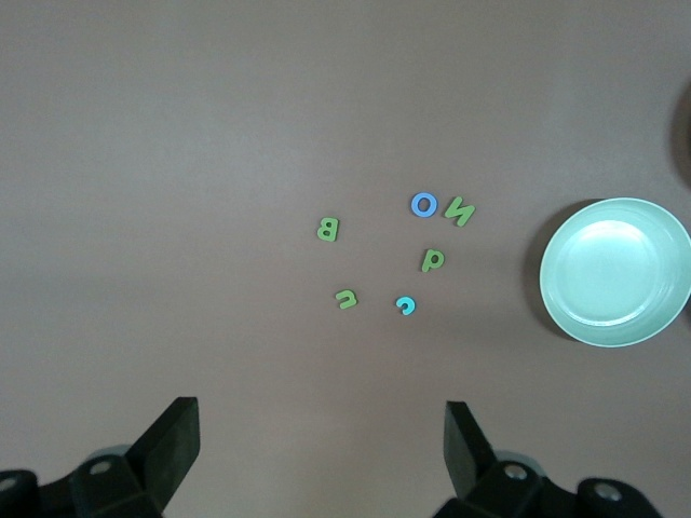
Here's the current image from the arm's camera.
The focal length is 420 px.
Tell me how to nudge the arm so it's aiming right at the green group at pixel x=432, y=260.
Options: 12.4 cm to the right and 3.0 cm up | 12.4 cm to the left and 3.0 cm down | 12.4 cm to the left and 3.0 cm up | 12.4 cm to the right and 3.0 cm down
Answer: 12.4 cm to the right and 3.0 cm up
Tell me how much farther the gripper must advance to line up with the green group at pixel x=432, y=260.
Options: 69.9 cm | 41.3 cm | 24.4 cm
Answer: 41.3 cm
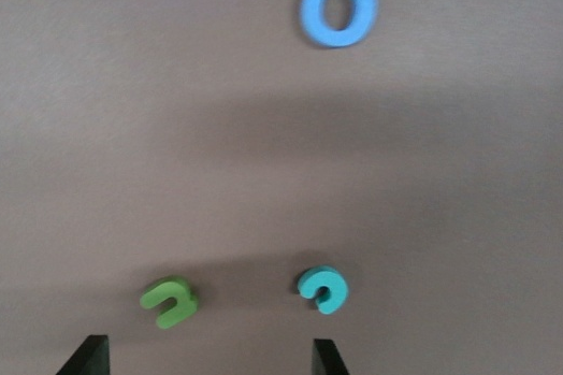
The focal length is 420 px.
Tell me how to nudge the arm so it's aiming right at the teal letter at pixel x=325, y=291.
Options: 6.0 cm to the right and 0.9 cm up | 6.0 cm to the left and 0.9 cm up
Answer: 6.0 cm to the right and 0.9 cm up
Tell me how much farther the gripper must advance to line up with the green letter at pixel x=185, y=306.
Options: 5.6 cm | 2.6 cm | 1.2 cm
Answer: 5.6 cm
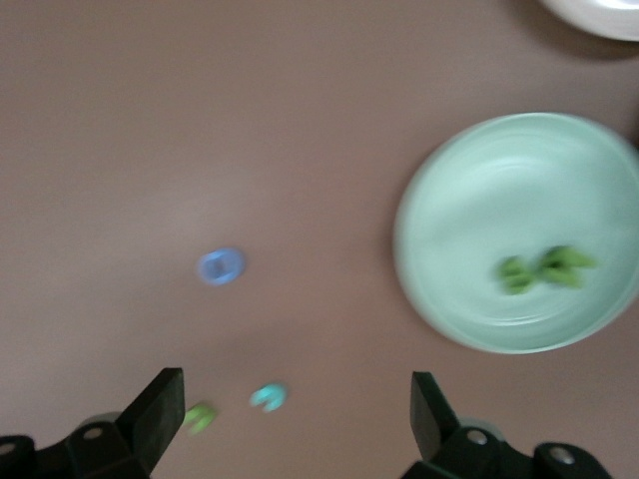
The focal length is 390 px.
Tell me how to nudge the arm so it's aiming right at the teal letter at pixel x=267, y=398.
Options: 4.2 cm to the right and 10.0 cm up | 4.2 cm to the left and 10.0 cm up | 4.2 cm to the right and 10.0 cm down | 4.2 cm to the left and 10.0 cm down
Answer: 4.2 cm to the left and 10.0 cm down
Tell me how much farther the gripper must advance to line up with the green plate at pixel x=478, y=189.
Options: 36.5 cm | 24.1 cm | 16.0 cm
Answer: 16.0 cm
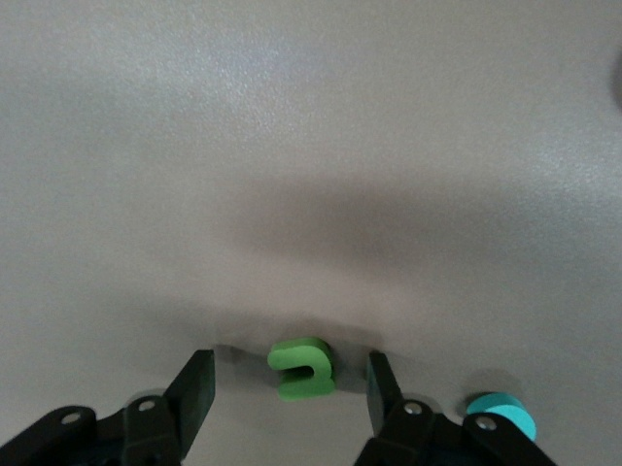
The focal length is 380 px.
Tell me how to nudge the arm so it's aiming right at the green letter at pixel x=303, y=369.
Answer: 0.6 cm to the right and 0.8 cm up
